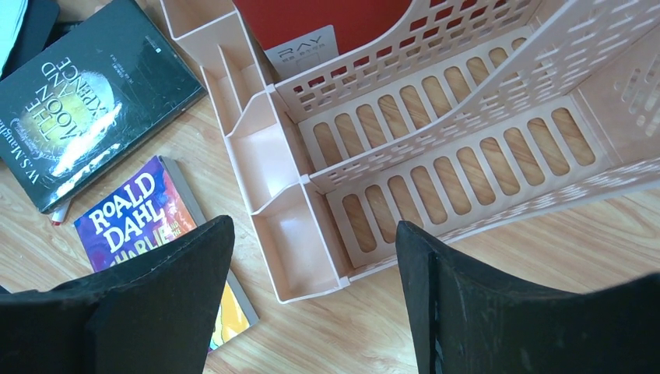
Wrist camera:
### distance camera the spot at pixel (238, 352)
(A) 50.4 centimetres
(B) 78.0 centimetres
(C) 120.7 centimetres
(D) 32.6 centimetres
D

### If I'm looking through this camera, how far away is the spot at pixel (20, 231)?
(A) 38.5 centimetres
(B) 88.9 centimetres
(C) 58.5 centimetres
A

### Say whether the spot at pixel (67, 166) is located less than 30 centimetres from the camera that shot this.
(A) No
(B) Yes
A

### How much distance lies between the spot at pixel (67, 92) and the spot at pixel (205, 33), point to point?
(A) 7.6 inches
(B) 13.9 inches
A

